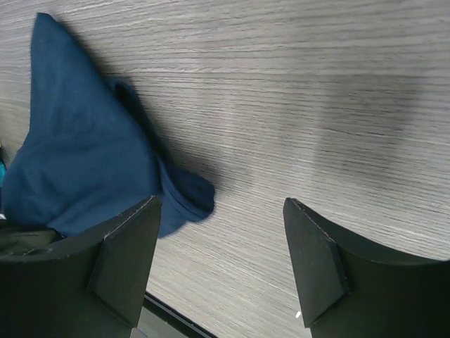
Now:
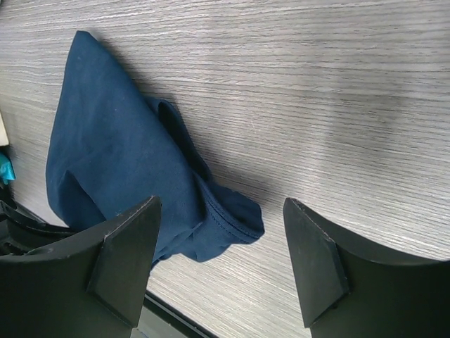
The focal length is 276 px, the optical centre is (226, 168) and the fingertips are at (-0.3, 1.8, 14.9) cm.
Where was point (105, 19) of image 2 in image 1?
[78, 11]
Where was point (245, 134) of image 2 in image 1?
[224, 125]
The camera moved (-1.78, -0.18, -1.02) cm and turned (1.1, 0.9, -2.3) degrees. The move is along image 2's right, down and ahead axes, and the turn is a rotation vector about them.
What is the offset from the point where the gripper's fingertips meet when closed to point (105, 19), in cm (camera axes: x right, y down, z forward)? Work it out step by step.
In image 1: (78, 11)
Lens distortion: small
Without the rotation = (78, 11) rotated by (-1.1, -0.9, 2.3) degrees = (80, 11)
Disparity in x = 80 - 105 = -25 px
Pixels from centre = 80 - 226 = -146 px
Depth = (focal length * move right - pixels from centre * move ahead) / disparity = (276 * (-1.78) - (-146) * (-1.02)) / (-25) = (-491.28 - 148.92) / (-25) = -640.2 / (-25) = 25.6 cm
Right of the camera ~ -11.4 cm
Down from the camera ~ -14.0 cm
Offset = (right, down, depth) - fingertips = (-11.4, -14.0, 25.6) - (-0.3, 1.8, 14.9) = (-11.1, -15.8, 10.7) cm
If I closed now, would that point be between the fingertips? no
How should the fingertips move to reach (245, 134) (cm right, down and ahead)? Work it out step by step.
In image 1: (224, 125)
Lens distortion: small
Without the rotation = (224, 125) rotated by (-1.1, -0.9, 2.3) degrees = (221, 130)
Disparity in x = 221 - 245 = -24 px
Pixels from centre = 221 - 226 = -5 px
Depth = (focal length * move right - pixels from centre * move ahead) / disparity = (276 * (-1.78) - (-5) * (-1.02)) / (-24) = (-491.28 - 5.1) / (-24) = -496.38 / (-24) = 20.7 cm
Right of the camera = (x - centre x) * depth / focal length = (245 - 226) * 20.7 / 276 = 1.4 cm
Down from the camera = (y - centre y) * depth / focal length = (134 - 168) * 20.7 / 276 = -2.5 cm
Offset = (right, down, depth) - fingertips = (1.4, -2.5, 20.7) - (-0.3, 1.8, 14.9) = (1.7, -4.3, 5.8) cm
If I closed now, would that point be between the fingertips? no
